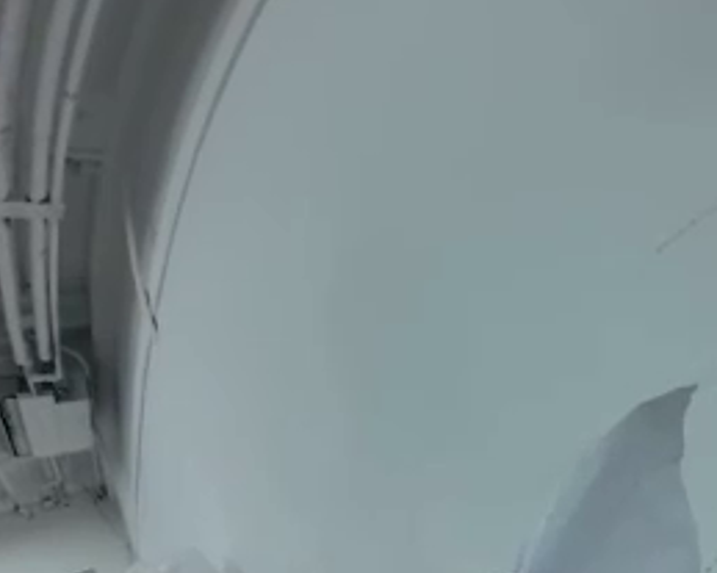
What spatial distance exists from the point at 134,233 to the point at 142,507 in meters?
1.873

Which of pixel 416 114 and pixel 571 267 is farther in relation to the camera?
pixel 416 114

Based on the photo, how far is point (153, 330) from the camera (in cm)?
161.1

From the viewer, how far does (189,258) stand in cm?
122.0

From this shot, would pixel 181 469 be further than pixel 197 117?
Yes

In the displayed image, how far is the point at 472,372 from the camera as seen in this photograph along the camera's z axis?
1.343ft

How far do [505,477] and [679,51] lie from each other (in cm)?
42.2

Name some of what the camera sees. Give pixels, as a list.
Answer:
- sheet (638, 507)

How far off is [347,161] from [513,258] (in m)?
0.315

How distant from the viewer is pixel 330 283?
24.60 inches

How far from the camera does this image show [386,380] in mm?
522

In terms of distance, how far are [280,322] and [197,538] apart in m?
1.202

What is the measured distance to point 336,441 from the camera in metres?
0.617

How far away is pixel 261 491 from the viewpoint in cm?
87.1

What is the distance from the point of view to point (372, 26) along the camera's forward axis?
1.918ft

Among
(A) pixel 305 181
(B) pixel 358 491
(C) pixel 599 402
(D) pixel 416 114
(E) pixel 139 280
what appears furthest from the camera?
(E) pixel 139 280

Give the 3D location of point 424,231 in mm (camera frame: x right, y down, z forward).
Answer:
(72, -63, 472)

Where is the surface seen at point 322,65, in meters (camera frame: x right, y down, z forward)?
(-0.072, -0.355, 0.684)
